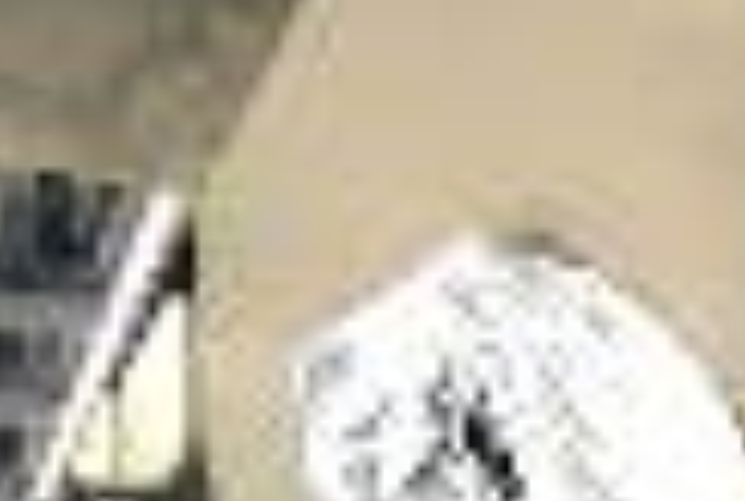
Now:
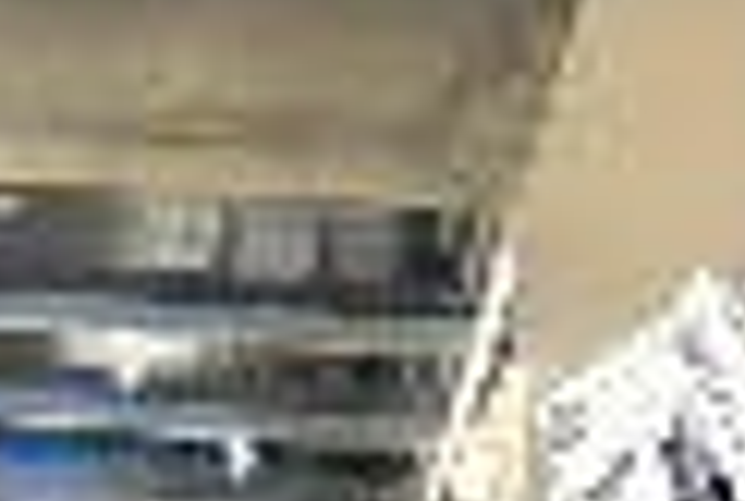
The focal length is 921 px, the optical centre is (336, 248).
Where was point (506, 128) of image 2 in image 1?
[176, 107]
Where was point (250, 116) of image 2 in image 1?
out of view
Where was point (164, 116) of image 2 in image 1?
out of view
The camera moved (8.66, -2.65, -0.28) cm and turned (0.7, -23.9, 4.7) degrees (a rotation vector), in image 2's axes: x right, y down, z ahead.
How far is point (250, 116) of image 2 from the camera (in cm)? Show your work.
Match in image 1: out of view, so can't triangulate
Depth: about 188.8 cm
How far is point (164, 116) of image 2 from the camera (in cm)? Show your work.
Match in image 1: out of view, so can't triangulate
Depth: about 188.2 cm
